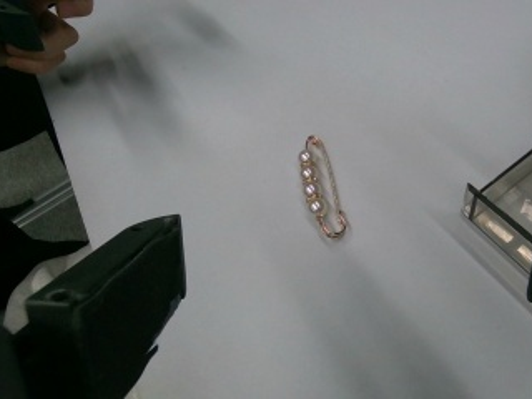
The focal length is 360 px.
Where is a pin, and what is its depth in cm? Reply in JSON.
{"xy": [323, 188], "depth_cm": 22.5}
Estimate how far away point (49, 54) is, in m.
0.30
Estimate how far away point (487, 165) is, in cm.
20.7
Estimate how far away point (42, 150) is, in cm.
145.6
